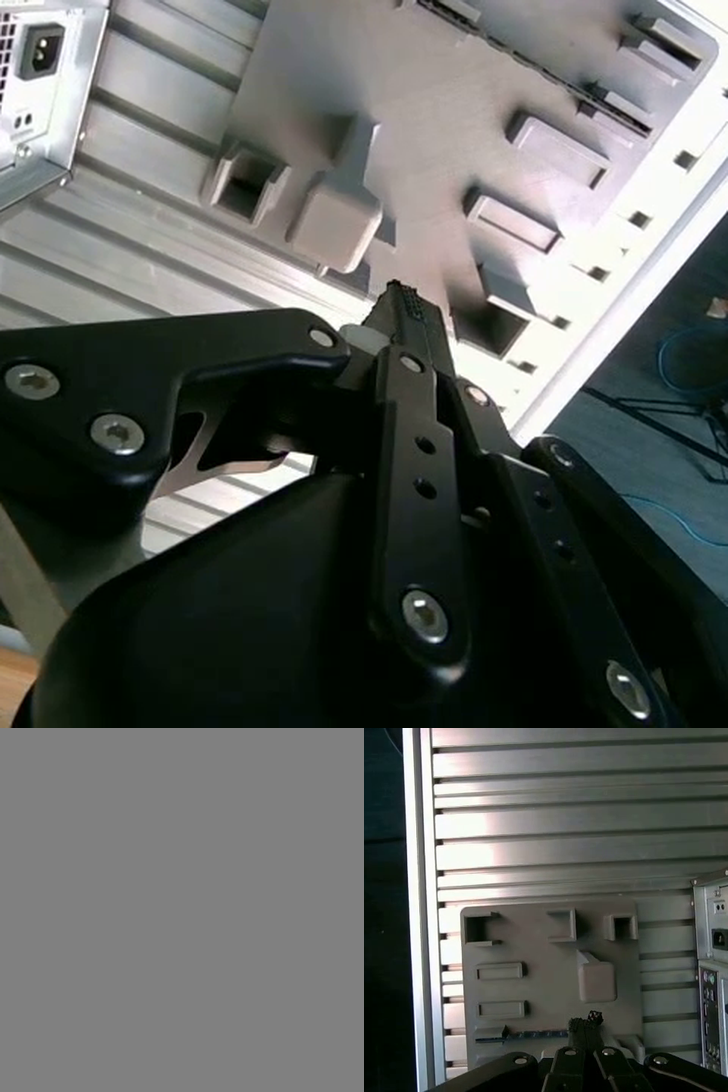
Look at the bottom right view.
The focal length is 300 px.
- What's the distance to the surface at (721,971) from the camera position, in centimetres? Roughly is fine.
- 31 centimetres
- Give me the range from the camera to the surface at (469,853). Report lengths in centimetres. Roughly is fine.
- 39 centimetres
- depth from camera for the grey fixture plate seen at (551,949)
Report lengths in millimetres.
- 371 millimetres
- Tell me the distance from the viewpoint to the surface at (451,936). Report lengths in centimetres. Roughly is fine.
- 39 centimetres
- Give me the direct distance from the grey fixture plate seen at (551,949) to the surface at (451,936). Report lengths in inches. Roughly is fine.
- 5 inches
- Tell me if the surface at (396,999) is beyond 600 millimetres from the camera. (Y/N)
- Y
